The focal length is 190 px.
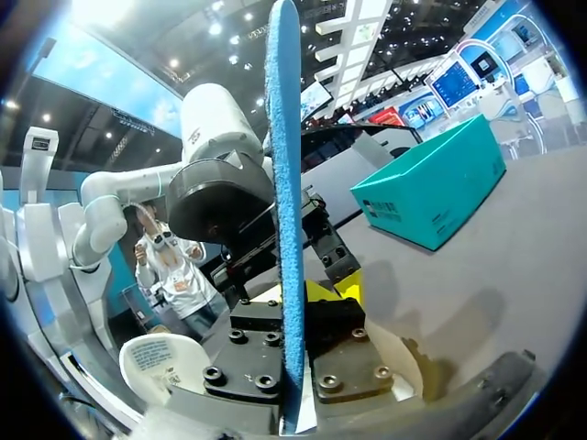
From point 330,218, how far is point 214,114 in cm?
244.7

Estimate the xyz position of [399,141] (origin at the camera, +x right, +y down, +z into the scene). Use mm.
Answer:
(1482, -1018, 2429)

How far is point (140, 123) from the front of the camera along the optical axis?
3.715 meters

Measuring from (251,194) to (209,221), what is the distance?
0.038 m

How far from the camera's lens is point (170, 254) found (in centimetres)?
113.6

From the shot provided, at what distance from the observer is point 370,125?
2436 mm

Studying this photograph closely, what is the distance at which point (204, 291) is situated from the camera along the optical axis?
1.186 metres

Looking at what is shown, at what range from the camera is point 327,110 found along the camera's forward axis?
648.0 cm

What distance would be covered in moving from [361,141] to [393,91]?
7.946 metres

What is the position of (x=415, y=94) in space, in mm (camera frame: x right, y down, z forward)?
(4569, -4508, 5488)

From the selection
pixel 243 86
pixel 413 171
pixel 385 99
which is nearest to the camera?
pixel 413 171

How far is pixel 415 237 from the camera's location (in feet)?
1.033

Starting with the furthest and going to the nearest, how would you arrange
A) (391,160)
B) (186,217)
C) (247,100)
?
(247,100) > (391,160) > (186,217)

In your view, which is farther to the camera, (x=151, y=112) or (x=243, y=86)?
(x=243, y=86)

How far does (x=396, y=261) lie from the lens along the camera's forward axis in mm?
318

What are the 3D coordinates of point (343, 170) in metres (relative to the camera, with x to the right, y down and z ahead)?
(0.611, -0.554, 2.511)

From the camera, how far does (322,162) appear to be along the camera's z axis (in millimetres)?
2554

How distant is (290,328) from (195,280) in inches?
55.00

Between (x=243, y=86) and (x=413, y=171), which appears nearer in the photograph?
(x=413, y=171)

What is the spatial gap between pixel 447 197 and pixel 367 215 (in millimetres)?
346

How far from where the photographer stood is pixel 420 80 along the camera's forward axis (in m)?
5.527

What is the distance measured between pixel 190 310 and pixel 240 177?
4.577 feet

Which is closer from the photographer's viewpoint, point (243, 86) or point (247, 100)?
point (243, 86)
